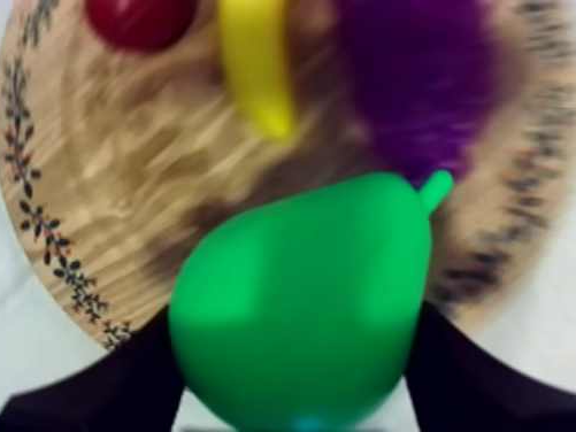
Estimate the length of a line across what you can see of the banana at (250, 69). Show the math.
True size ~ 2.5 cm
Endpoints: (225, 71), (287, 67)
Size in the image = sqrt((287 - 225)**2 + (71 - 67)**2) = 62 px
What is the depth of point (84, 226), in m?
0.20
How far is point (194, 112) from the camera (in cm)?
19.9
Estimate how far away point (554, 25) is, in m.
0.17
